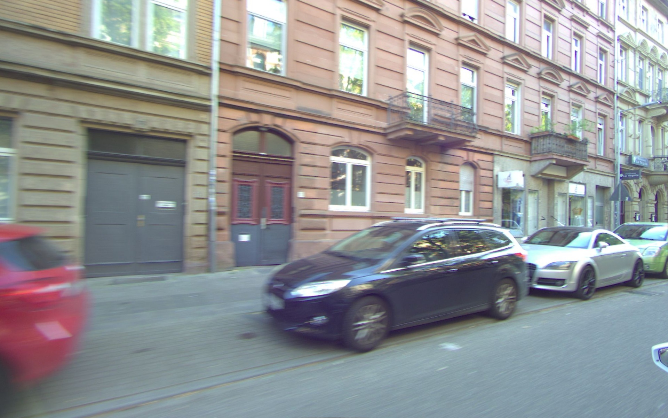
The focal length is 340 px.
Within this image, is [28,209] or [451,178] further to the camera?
[451,178]

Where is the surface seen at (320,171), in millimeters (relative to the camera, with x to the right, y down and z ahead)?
(-468, -1117, 9963)

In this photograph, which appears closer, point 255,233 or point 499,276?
point 499,276

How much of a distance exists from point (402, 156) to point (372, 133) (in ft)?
4.74

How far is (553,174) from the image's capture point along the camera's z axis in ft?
52.5

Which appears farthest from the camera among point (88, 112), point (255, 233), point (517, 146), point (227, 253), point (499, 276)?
point (517, 146)

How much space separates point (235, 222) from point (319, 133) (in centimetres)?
339

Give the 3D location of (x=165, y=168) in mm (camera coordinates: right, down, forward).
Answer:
(-3999, -967, 8016)

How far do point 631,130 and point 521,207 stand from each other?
12820 mm

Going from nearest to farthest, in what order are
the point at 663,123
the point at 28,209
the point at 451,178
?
the point at 28,209, the point at 451,178, the point at 663,123

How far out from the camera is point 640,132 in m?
22.0

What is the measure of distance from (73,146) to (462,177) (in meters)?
12.2

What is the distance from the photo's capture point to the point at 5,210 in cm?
661

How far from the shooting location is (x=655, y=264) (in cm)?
908

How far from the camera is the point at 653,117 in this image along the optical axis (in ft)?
74.9

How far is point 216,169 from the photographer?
27.6 feet

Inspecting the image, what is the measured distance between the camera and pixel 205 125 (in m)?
8.17

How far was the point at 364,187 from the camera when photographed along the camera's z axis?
11.1m

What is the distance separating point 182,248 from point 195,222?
0.66 meters

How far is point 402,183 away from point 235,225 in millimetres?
5681

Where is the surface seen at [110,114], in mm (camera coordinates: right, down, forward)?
(-4754, -1960, 7213)

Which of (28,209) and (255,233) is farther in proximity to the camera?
(255,233)

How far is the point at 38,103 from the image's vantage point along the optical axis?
6.58m
